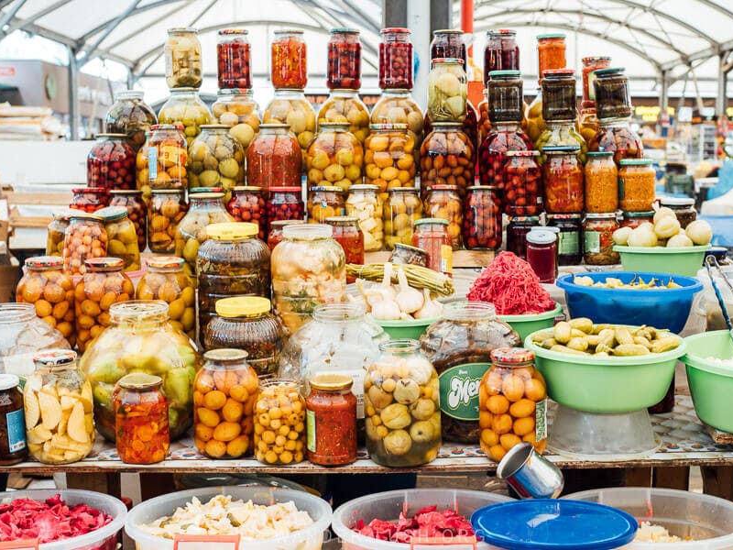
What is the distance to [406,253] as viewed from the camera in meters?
2.31

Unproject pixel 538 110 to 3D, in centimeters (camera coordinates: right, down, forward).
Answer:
(62, -59, 291)

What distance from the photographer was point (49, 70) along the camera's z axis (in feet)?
44.8

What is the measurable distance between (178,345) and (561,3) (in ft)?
59.7

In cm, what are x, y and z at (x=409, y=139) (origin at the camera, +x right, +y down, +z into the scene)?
(14, -45, 268)

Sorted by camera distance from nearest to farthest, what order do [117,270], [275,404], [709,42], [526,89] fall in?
[275,404]
[117,270]
[709,42]
[526,89]

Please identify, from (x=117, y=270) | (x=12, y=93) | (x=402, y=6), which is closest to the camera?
(x=117, y=270)

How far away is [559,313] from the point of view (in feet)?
6.91

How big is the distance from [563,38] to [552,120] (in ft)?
1.57

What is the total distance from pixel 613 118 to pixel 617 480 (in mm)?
1215

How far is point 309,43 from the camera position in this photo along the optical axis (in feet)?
60.2

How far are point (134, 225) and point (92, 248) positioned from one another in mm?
301

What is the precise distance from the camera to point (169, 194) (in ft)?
8.28

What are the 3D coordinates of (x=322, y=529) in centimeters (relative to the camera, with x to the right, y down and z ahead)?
(-9, 54, 171)

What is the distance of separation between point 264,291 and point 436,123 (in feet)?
2.99

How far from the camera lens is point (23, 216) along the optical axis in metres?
5.86

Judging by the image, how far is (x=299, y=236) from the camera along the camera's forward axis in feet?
6.70

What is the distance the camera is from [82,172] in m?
7.12

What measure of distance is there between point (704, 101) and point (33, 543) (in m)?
23.0

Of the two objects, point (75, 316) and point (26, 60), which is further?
point (26, 60)

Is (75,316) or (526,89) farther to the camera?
(526,89)

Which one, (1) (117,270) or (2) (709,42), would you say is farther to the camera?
(2) (709,42)

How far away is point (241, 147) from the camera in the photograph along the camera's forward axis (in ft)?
8.66
